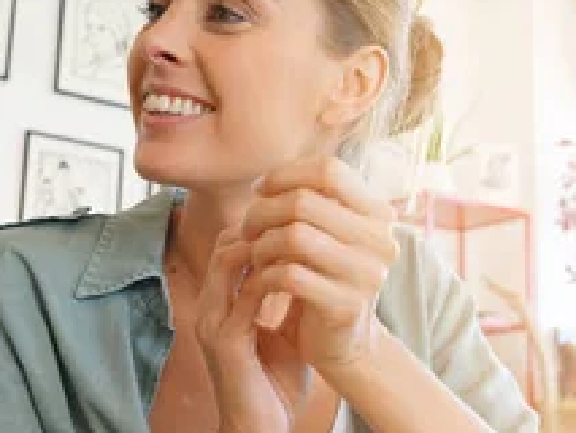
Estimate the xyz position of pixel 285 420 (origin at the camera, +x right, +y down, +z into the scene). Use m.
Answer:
(0.00, 0.16, 0.86)

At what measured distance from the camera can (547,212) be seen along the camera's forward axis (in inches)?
159

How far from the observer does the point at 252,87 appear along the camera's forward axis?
1.15 meters

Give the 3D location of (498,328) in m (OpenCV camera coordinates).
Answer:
(0.73, 0.39, 3.74)

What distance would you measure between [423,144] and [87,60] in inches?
40.7

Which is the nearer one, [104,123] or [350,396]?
[350,396]

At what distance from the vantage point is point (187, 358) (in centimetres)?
113

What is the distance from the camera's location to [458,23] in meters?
4.34

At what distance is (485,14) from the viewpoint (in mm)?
4362

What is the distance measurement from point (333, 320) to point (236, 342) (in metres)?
0.08

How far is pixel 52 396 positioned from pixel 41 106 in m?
2.36

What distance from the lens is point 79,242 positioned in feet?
3.57

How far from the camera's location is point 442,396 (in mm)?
926

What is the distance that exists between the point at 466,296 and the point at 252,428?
424mm

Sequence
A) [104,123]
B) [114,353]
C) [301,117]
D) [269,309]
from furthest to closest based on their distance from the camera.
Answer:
1. [104,123]
2. [301,117]
3. [114,353]
4. [269,309]

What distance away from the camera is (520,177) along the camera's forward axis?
4.07 metres

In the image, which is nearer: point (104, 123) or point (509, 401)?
point (509, 401)

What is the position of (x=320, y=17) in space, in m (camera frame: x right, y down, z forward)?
(0.04, -0.22, 1.22)

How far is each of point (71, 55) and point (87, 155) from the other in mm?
300

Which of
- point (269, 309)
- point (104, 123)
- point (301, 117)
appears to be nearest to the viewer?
point (269, 309)

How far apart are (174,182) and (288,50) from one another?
0.19m

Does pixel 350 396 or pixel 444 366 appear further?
pixel 444 366

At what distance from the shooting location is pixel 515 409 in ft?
3.57
